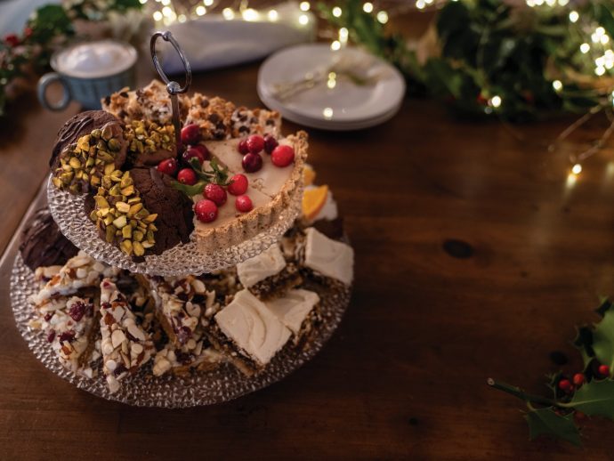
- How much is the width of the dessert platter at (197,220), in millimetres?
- ~266 millimetres.
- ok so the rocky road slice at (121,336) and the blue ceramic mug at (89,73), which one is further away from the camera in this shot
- The blue ceramic mug.
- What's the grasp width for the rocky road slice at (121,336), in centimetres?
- ~3.6 centimetres.
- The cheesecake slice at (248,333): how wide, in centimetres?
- ~5.0 centimetres.
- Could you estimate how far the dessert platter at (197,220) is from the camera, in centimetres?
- ~64.6 centimetres.
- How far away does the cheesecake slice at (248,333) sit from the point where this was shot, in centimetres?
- ~67.3 centimetres.
